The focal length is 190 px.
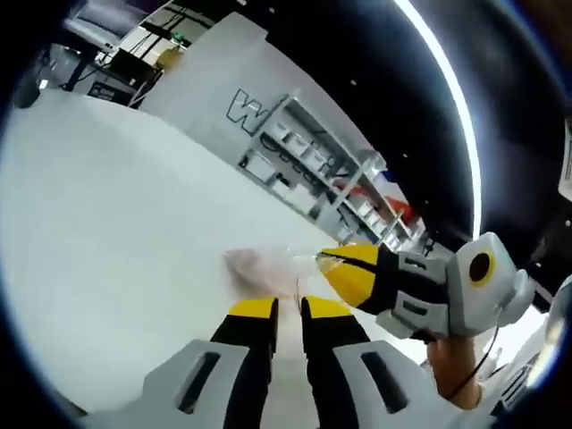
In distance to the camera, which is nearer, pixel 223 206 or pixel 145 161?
pixel 145 161

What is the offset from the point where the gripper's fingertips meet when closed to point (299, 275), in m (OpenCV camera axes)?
(0.011, -0.002, 0.019)

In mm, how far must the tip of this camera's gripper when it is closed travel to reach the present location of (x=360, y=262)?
59

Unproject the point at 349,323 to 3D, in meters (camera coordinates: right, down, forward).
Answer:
(0.026, 0.046, 0.068)

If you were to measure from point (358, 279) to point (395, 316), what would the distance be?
0.040m

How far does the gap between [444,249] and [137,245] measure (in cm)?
651.6

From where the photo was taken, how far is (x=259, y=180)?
249.0 cm

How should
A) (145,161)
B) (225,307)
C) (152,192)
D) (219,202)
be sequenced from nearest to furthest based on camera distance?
(225,307), (152,192), (145,161), (219,202)

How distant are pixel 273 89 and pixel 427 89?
7.463 ft

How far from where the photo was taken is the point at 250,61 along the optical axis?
6.946ft

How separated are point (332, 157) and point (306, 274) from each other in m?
3.488

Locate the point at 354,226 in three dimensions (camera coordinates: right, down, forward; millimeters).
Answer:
(1417, 261, 3946)

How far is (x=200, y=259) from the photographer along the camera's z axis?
0.164m

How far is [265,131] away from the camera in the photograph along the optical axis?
84.53 inches

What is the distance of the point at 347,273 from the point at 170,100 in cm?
297.9

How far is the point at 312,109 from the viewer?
2818mm

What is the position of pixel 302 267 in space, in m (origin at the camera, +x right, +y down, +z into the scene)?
(0.010, 0.041, 0.142)

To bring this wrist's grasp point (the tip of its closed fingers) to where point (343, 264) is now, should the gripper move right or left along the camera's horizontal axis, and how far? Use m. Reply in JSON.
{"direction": "right", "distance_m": 0.041}

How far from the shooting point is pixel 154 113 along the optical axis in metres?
1.880

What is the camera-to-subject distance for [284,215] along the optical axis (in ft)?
2.638

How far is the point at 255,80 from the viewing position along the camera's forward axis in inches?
90.62

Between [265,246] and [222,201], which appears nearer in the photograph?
[265,246]

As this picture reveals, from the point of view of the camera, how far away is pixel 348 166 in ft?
11.083

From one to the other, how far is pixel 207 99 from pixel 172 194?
2.718m

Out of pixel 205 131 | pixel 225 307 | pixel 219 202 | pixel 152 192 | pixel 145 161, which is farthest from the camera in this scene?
pixel 205 131

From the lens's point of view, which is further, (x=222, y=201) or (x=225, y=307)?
(x=222, y=201)

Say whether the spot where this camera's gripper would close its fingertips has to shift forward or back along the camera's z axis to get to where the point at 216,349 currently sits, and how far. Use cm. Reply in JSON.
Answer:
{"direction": "back", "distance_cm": 7.2}
